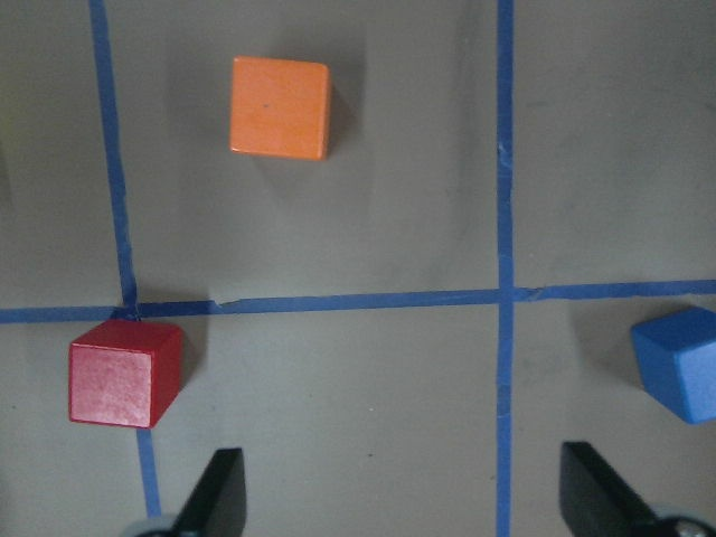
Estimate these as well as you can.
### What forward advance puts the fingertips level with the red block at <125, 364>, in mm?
Estimated 134 mm.

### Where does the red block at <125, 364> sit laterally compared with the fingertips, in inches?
Approximately 5.7 in left.

